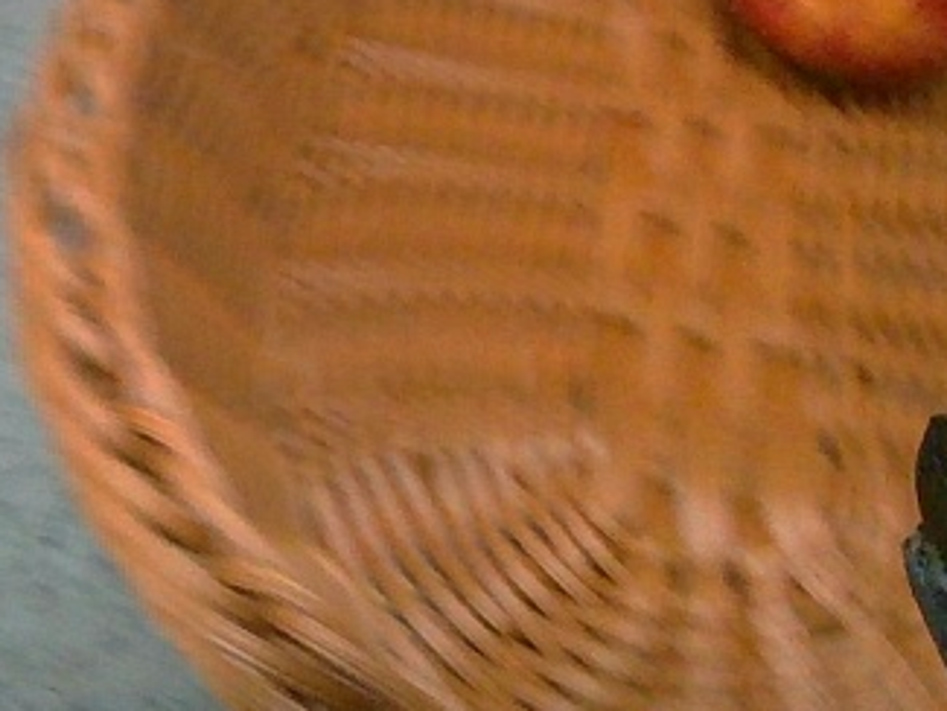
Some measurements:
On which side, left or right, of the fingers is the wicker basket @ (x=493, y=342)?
Should be right.
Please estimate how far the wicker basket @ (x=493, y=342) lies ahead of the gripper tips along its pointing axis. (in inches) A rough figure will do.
4 inches along the approach axis.
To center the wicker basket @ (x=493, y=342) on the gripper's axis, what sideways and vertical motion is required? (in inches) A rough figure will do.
Move the gripper 1 inch right and 3 inches down.
